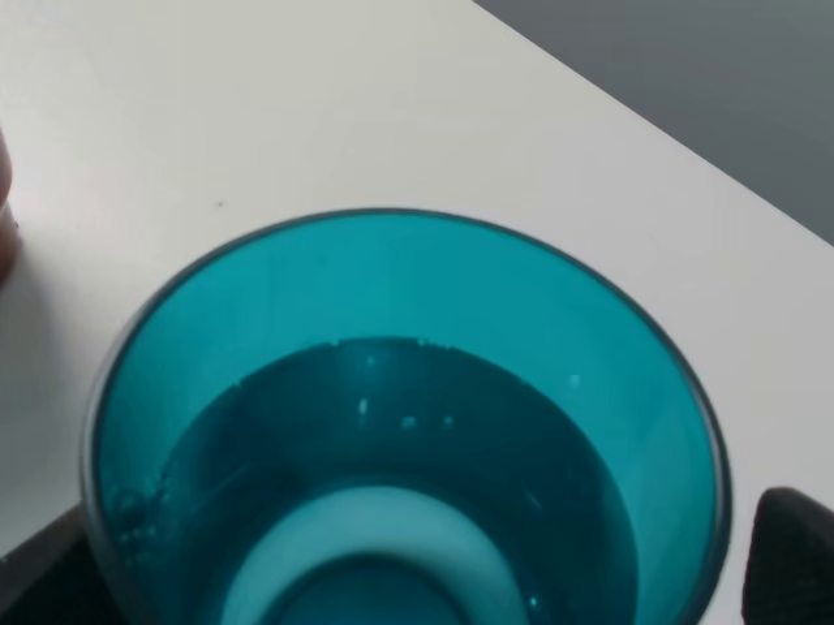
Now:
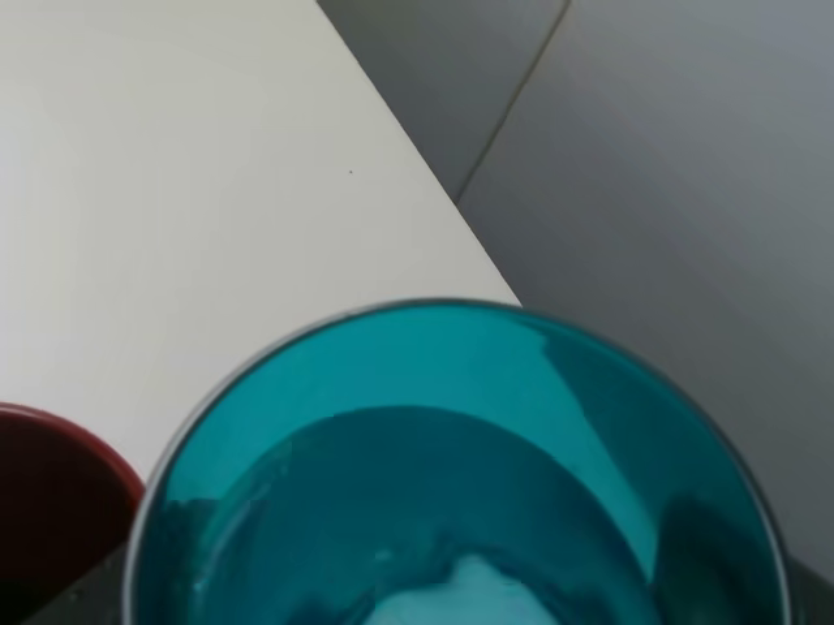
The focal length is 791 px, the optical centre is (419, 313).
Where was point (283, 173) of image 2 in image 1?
out of view
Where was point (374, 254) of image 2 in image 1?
out of view
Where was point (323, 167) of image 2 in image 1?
out of view
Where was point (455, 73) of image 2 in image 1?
out of view
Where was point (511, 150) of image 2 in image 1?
out of view
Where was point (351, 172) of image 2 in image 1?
out of view
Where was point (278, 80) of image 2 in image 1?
out of view
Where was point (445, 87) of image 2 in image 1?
out of view
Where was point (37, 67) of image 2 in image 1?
out of view
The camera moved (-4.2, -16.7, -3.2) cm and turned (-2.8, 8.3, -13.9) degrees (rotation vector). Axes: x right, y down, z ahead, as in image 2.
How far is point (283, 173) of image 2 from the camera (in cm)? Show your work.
Match in image 1: out of view, so can't triangulate
Estimated depth ≈ 36.1 cm
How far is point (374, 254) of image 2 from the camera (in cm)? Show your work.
Match in image 1: out of view, so can't triangulate
Estimated depth ≈ 35.5 cm
